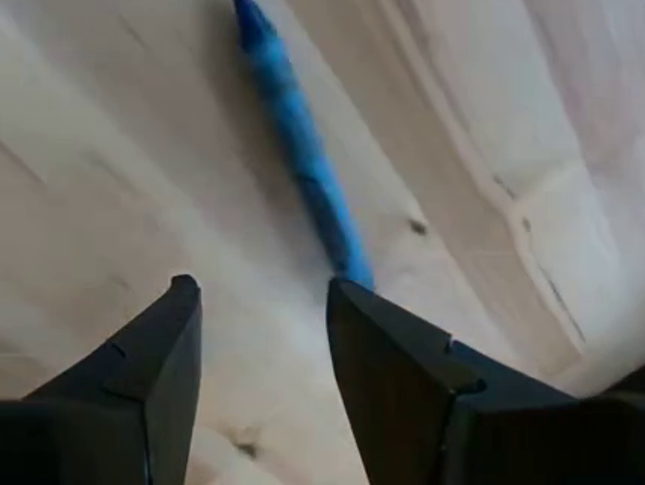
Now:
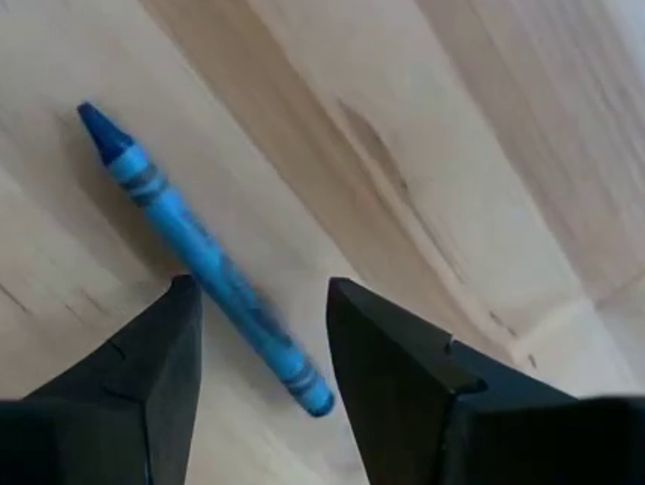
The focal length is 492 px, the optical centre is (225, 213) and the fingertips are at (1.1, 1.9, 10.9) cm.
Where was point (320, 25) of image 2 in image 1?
out of view
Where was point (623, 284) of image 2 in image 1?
[616, 146]
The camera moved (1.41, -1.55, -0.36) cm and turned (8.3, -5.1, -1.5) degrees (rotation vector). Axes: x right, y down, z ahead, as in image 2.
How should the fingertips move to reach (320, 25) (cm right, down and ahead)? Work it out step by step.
In image 1: out of view, so can't triangulate
Depth by eye ≈ 10.1 cm
Right of the camera = (x − centre x) × depth ÷ focal length = (320 − 225) × 10.1 ÷ 492 = 2.0 cm
Down from the camera = (y − centre y) × depth ÷ focal length = (25 − 213) × 10.1 ÷ 492 = -3.9 cm
Offset = (right, down, depth) − fingertips = (2.0, -3.9, 10.1) − (1.1, 1.9, 10.9) = (0.9, -5.8, -0.8) cm
Between the fingers? no
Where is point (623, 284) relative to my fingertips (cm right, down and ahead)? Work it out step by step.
In image 1: (616, 146)
Lens distortion: small
Without the rotation = (616, 146) rotated by (-8.3, 5.1, 1.5) degrees = (690, 227)
Shift in x = 690 − 623 = 67 px
Pixels from centre = 690 − 225 = 465 px
Depth = (focal length × move right − pixels from centre × move ahead) ÷ shift = (492 × 1.41 − 465 × (-0.36)) ÷ 67 = (693.72 − (-167.4)) ÷ 67 = 861.12 ÷ 67 = 12.9 cm
Right of the camera ≈ 10.6 cm
Down from the camera ≈ 1.9 cm
Offset = (right, down, depth) − fingertips = (10.6, 1.9, 12.9) − (1.1, 1.9, 10.9) = (9.5, 0.0, 2.0) cm
Between the fingers? no
